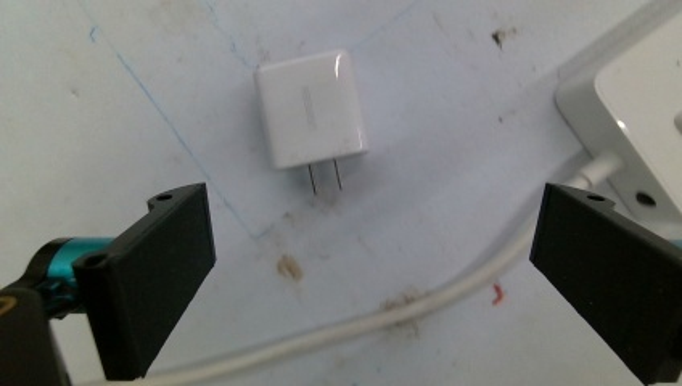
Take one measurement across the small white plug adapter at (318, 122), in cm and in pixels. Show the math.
Actual span ≈ 4.5 cm
Edges: (265, 134), (361, 114)
Span in pixels = sqrt((361 - 265)^2 + (134 - 114)^2) = 98 px
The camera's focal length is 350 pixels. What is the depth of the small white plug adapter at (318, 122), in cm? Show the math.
Distance from the camera = focal length * actual span / span in pixels = 350 * 4.5 / 98 = 16.1 cm
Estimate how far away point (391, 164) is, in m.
0.186
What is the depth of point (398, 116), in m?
0.185
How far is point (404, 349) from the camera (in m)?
0.189
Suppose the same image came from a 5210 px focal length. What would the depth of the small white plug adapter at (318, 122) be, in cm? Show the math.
Distance from the camera = focal length * actual span / span in pixels = 5210 * 4.5 / 98 = 239.2 cm
